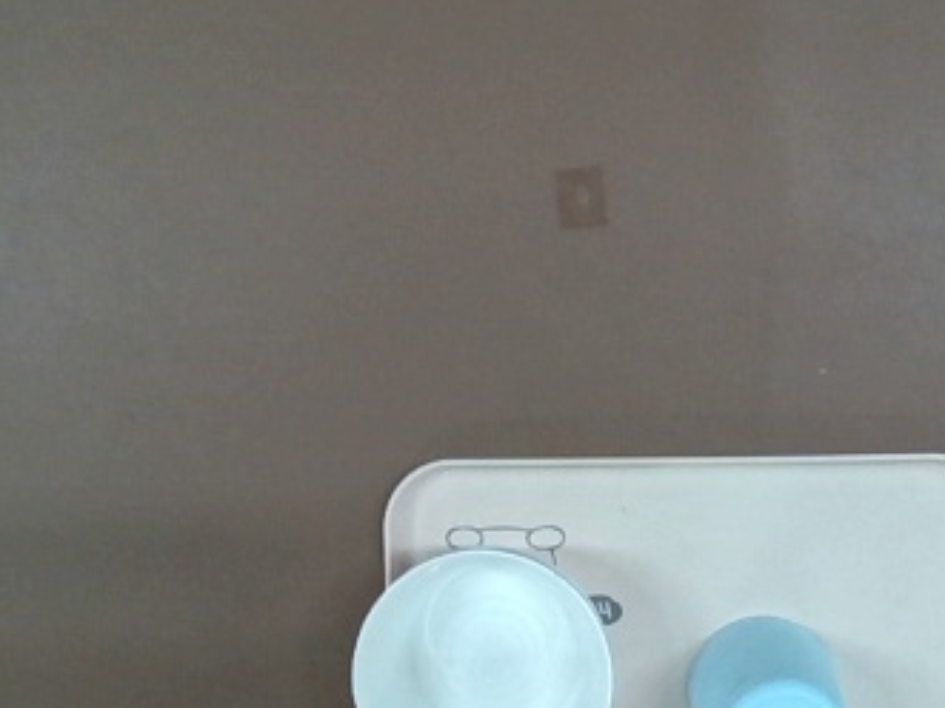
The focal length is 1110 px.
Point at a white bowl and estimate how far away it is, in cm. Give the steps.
Pixel: (483, 666)
Edge pixels: (352, 678), (609, 678)
Span in pixels = 609 - 352 = 257 px
True span: about 11.8 cm
Distance from the camera = focal length * true span / span in pixels = 1110 * 11.8 / 257 = 51.0 cm
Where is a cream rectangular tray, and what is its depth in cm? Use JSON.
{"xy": [863, 549], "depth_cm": 55.5}
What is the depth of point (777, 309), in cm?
55.1
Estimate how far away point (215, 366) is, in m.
0.557
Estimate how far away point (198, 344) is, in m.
0.556
